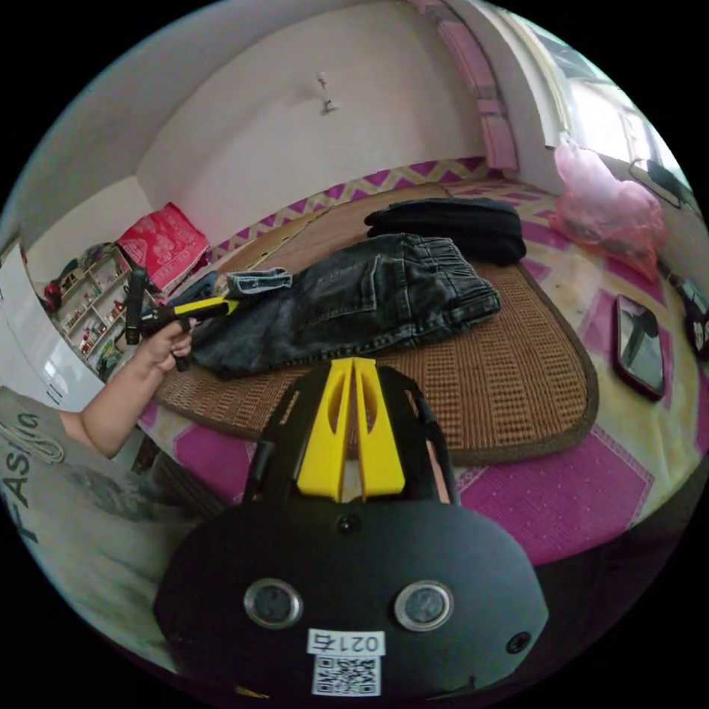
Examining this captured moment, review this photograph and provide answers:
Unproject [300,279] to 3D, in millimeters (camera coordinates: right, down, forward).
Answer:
(-145, -205, 546)

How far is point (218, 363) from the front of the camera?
414 mm

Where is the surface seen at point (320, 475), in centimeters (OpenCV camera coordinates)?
(-1.1, 3.8, 6.0)

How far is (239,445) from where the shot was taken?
0.885 feet

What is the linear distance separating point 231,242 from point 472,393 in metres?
3.281

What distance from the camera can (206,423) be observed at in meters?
0.324

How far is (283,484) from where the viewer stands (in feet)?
0.187

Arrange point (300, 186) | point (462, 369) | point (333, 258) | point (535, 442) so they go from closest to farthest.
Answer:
point (535, 442), point (462, 369), point (333, 258), point (300, 186)

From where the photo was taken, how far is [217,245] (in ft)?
8.209

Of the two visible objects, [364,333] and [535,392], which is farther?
[364,333]

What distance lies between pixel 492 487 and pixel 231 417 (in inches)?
14.47

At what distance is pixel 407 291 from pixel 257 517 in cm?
31.1

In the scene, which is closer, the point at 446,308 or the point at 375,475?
the point at 375,475

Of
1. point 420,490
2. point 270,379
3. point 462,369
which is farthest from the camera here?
point 270,379

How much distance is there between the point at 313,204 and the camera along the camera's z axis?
1.883 meters

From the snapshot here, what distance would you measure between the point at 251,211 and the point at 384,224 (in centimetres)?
245.5

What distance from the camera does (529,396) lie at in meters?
0.180

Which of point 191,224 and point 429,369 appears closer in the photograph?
point 429,369

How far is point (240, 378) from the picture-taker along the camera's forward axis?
376mm

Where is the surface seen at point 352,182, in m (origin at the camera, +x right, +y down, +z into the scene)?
(-0.016, -1.638, 1.652)

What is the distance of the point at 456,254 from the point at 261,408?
0.422 metres

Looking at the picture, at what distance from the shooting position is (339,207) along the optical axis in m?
1.596

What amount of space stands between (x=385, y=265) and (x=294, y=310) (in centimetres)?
21.6
